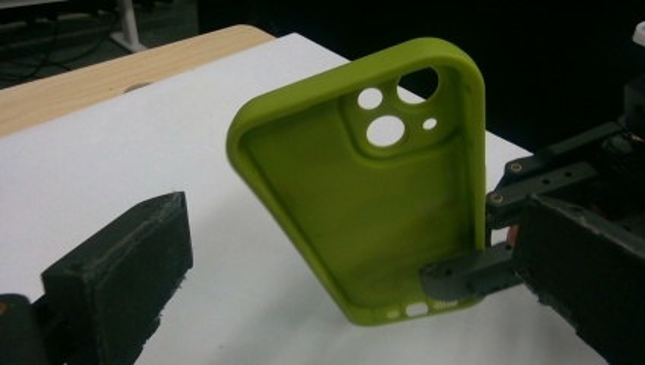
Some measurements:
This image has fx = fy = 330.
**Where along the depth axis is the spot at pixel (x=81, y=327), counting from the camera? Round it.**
It's about 2 inches away.

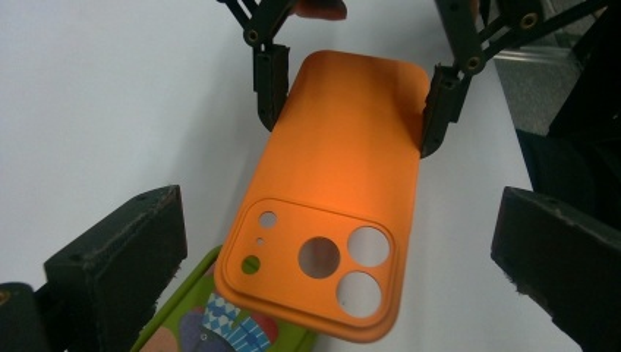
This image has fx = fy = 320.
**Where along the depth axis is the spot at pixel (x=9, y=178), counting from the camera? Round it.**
It's about 9 inches away.

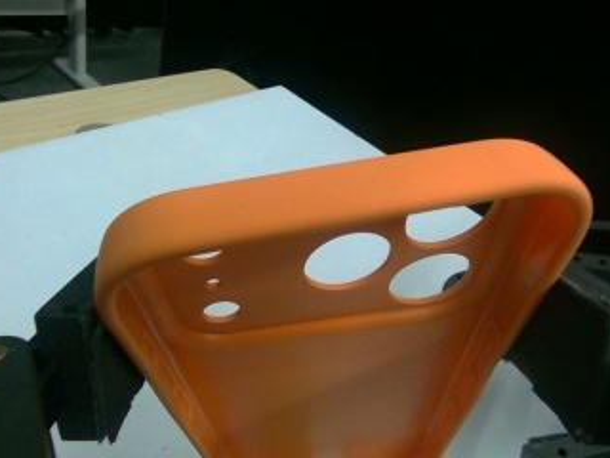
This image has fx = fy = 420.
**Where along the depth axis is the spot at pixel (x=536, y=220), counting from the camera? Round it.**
It's about 3 inches away.

